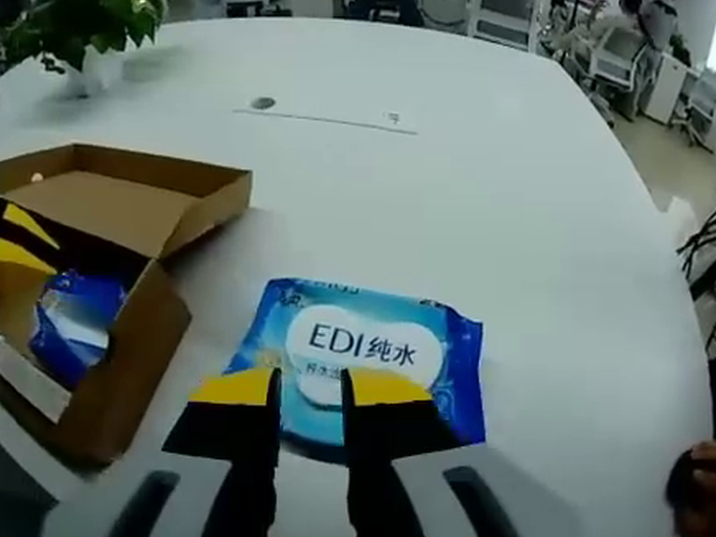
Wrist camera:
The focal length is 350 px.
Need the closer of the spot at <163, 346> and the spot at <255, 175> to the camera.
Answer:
That's the spot at <163, 346>.
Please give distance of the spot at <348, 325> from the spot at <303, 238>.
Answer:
roughly 5 inches
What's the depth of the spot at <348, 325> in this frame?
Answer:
10 inches from the camera.
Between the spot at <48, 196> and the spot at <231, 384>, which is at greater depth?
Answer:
The farther one is the spot at <48, 196>.
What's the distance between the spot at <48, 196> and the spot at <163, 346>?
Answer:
Looks like 9 inches.
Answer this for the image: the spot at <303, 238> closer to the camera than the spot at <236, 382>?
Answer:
No
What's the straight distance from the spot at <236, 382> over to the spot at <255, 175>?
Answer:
They're about 14 inches apart.
